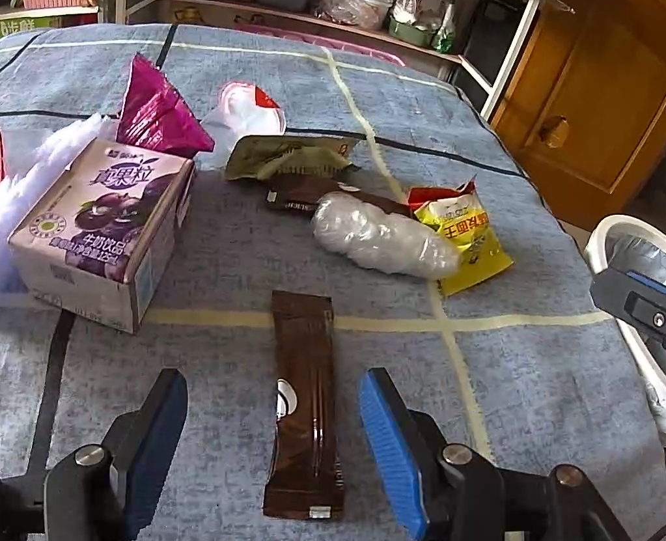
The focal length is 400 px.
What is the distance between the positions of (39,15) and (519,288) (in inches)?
45.63

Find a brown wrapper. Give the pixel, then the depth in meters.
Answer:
(305,403), 0.137 meters

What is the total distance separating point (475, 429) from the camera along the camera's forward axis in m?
0.15

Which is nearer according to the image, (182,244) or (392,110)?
(182,244)

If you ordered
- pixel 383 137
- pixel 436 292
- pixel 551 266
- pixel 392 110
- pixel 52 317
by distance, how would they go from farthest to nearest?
pixel 392 110 → pixel 383 137 → pixel 551 266 → pixel 436 292 → pixel 52 317

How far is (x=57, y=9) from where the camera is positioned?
657mm

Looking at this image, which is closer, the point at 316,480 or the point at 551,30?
the point at 316,480

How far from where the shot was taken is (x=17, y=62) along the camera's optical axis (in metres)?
0.25

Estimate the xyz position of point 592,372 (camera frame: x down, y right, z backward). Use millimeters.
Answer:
(59, 157, -197)

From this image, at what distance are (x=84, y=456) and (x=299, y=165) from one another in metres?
0.18

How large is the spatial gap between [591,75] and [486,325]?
1.29 meters

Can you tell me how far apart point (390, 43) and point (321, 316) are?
1.22m

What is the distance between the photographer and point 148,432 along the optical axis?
77 millimetres

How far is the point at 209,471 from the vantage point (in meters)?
0.12

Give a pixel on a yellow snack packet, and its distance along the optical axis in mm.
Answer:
[466, 241], 203 mm

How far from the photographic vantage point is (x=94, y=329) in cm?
13.3

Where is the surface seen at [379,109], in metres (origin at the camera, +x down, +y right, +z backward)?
(-0.141, 0.044, -0.332)

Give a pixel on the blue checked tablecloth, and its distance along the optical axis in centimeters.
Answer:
[508, 383], 17.5 centimeters

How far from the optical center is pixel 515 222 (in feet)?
0.87

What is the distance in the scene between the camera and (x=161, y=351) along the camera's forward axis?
0.14 metres
